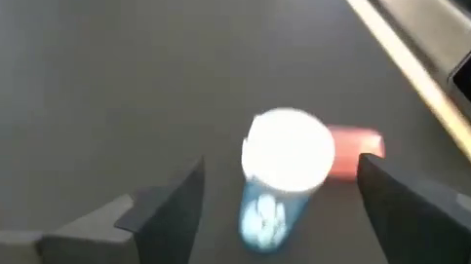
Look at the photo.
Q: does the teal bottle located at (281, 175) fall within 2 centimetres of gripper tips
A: yes
